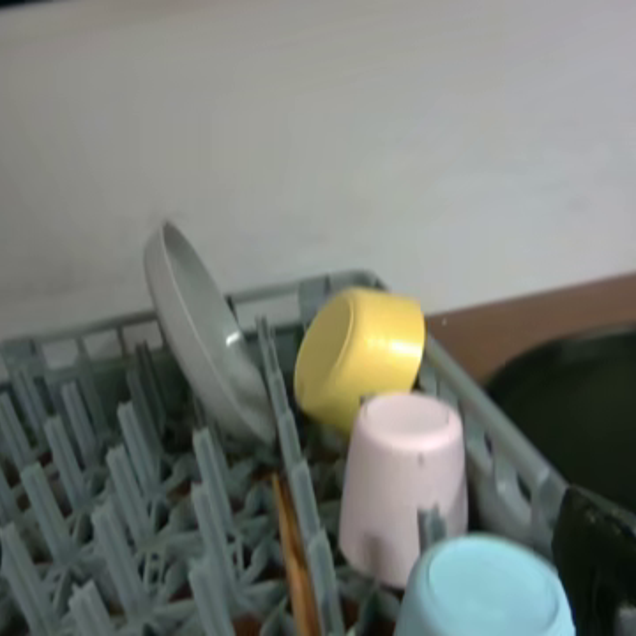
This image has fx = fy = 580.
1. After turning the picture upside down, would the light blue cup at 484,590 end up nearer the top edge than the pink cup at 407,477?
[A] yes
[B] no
A
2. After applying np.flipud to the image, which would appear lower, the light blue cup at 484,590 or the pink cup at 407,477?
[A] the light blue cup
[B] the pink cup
B
